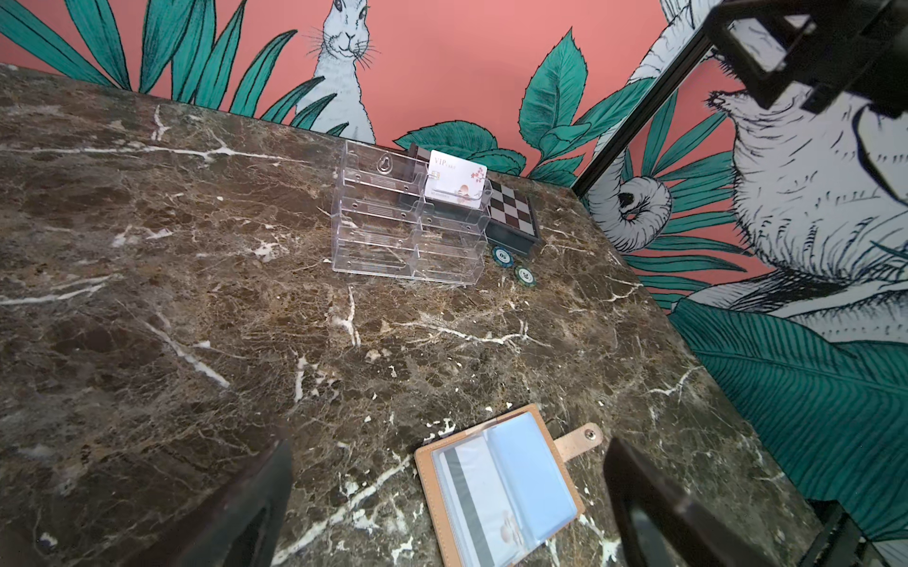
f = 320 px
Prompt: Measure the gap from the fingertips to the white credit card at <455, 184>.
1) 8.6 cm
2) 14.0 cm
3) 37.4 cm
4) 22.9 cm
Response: 3)

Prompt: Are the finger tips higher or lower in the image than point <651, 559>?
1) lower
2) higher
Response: 2)

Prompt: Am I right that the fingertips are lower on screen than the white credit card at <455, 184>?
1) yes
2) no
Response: 1)

